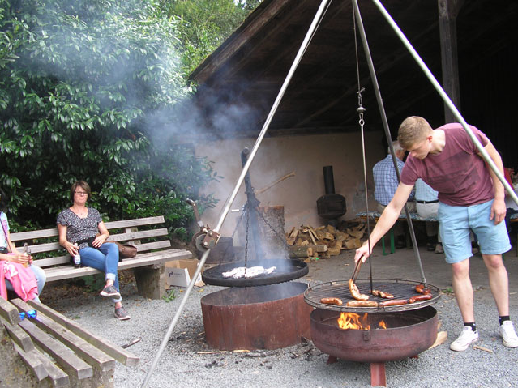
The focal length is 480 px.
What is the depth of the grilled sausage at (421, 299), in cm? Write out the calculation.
Edges: (408, 300), (432, 296)
True size ≈ 16.2 cm
Size in the image = √((432 - 408)² + (300 - 296)²) = 24 px
Depth = focal length × true size / size in the image = 480 × 16.2 / 24 = 324.0 cm
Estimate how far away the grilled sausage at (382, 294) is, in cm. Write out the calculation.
Edges: (371, 291), (394, 298)
True size ≈ 17.4 cm
Size in the image = √((394 - 371)² + (298 - 291)²) = 24 px
Depth = focal length × true size / size in the image = 480 × 17.4 / 24 = 348.0 cm
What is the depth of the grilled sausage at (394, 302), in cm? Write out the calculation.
Edges: (380, 303), (408, 301)
True size ≈ 18.4 cm
Size in the image = √((408 - 380)² + (303 - 301)²) = 28 px
Depth = focal length × true size / size in the image = 480 × 18.4 / 28 = 315.4 cm
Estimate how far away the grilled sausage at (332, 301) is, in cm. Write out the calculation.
Edges: (320, 299), (342, 302)
True size ≈ 15.7 cm
Size in the image = √((342 - 320)² + (302 - 299)²) = 22 px
Depth = focal length × true size / size in the image = 480 × 15.7 / 22 = 342.5 cm
